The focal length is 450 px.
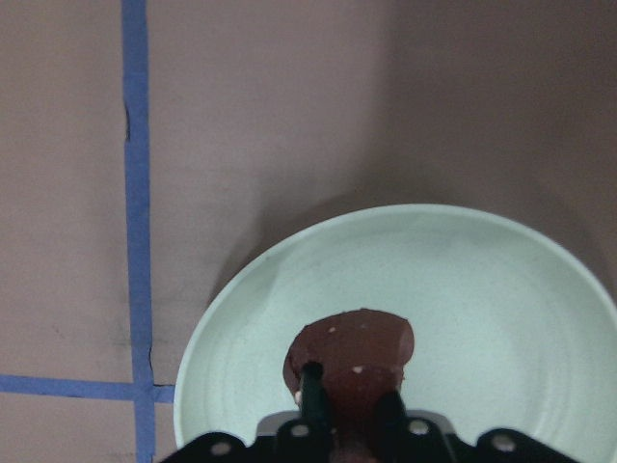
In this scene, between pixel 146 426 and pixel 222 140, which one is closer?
pixel 222 140

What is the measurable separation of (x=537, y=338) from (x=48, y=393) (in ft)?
0.783

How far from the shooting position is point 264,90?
18.1 centimetres

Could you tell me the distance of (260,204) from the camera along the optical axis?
0.195m

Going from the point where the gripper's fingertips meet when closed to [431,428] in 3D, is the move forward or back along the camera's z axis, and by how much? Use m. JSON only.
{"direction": "back", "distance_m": 0.048}

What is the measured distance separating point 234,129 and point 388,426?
0.417ft

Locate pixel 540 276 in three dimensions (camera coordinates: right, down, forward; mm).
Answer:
(97, 19, 190)

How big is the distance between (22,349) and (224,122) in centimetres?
14.9

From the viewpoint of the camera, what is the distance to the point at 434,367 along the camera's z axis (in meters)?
0.213

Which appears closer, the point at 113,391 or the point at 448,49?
the point at 448,49

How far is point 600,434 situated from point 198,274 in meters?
0.199

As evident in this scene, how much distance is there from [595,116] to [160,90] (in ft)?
0.587

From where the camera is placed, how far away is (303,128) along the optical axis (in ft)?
0.609

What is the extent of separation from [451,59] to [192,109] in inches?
4.20

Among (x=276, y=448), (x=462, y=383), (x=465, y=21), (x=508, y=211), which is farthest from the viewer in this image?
(x=462, y=383)

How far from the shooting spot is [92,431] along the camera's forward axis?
9.00 inches

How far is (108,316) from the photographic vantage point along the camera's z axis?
21.0cm

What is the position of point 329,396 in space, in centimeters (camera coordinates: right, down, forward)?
(0.5, 5.0, 13.3)

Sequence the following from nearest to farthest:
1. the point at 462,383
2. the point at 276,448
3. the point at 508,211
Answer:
the point at 276,448
the point at 508,211
the point at 462,383

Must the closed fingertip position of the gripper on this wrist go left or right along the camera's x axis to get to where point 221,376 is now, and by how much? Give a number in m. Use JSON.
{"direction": "left", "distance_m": 0.054}

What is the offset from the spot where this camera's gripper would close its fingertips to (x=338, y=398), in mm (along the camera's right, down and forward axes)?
(-4, -8, -27)

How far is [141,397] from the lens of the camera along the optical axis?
223 millimetres

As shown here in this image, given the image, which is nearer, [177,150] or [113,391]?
[177,150]

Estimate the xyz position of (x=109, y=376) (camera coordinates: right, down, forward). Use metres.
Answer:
(-0.100, 0.072, 0.219)

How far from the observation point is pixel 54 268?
204mm

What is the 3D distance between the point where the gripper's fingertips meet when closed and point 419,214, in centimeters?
7.2

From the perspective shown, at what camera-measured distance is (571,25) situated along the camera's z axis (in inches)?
6.83
